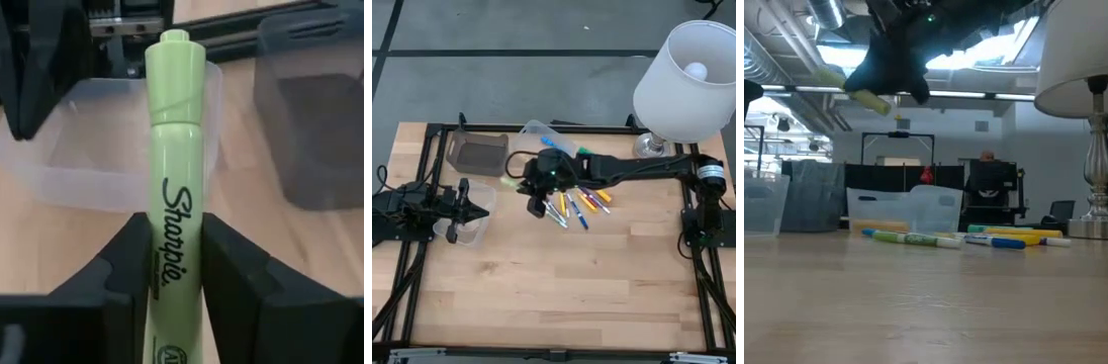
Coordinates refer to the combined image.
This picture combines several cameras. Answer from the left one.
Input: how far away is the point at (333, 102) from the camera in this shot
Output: 39.8 centimeters.
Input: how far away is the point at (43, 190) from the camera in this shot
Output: 29.4 centimeters.
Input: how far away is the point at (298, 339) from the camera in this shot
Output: 5.2 centimeters.
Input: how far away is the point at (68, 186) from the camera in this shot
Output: 27.8 centimeters.
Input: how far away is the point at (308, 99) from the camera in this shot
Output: 40.0 centimeters.
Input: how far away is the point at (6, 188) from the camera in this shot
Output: 33.9 centimeters.
